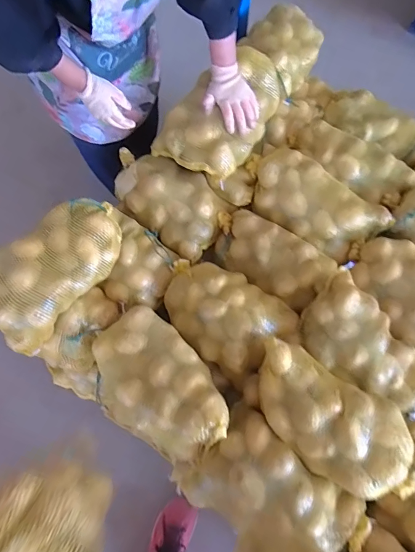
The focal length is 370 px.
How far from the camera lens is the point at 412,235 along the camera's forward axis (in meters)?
0.909

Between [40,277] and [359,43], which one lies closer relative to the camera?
[40,277]

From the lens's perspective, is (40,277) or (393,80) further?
(393,80)

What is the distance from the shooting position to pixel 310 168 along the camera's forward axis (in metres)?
0.946

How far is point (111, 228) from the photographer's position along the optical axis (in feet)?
2.763

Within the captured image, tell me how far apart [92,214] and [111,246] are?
0.264 ft

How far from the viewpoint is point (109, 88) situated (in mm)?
839

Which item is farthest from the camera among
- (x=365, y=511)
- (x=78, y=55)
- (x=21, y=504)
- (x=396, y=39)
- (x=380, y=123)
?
(x=396, y=39)

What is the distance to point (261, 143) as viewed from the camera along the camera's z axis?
3.312 ft

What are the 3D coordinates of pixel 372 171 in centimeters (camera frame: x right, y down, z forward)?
(42.7, -26.9, 96.4)

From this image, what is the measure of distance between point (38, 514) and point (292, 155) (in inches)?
34.93

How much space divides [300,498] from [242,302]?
1.272 ft

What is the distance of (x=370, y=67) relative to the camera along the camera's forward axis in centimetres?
227.9

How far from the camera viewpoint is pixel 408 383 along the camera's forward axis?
2.561ft

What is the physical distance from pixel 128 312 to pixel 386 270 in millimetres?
601

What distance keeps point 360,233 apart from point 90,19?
0.732 metres

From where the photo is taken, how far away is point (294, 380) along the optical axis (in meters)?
0.732

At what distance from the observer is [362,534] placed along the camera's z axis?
27.67 inches

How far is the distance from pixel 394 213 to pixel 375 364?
15.21 inches

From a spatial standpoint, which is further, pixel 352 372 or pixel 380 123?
pixel 380 123

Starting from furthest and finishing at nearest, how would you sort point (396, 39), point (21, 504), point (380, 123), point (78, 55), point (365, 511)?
1. point (396, 39)
2. point (380, 123)
3. point (78, 55)
4. point (365, 511)
5. point (21, 504)

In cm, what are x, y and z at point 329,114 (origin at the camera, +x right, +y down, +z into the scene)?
(36.1, -47.8, 110.3)

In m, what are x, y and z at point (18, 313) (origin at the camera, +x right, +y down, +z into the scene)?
(-0.375, 0.075, 0.742)
